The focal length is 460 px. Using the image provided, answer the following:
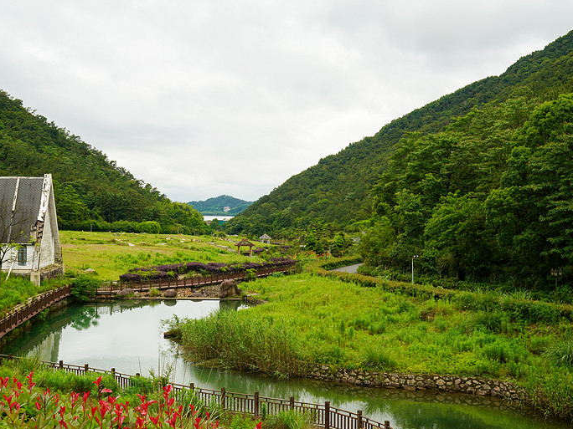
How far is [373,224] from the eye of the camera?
3807 centimetres

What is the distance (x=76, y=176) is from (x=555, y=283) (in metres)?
70.3

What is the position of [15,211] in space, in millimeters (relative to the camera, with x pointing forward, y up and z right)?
(26544, 137, -17038)

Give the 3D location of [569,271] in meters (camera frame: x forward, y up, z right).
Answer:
(20.69, -2.33, 11.42)

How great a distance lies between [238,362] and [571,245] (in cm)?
1336

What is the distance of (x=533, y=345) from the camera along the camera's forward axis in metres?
17.0

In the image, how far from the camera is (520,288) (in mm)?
22311

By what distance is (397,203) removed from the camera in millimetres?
33883

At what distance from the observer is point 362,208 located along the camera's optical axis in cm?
7118

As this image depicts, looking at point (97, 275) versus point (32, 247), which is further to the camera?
point (97, 275)

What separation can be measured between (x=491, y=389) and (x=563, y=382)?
202cm

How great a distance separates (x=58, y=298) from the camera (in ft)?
85.4

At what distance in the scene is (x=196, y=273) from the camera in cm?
3864

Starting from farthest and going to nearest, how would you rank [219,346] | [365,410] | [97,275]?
[97,275]
[219,346]
[365,410]

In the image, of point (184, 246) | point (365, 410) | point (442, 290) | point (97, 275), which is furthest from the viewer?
point (184, 246)

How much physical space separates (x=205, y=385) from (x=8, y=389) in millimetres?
11302

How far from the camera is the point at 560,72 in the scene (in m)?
54.8

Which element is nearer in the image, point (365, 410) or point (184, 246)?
point (365, 410)

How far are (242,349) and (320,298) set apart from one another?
902 cm

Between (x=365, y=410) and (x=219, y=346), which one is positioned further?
(x=219, y=346)

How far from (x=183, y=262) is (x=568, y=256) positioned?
30109 millimetres

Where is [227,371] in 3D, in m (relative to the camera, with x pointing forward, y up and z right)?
(17.27, -5.98, -2.31)

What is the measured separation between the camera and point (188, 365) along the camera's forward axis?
17782 mm
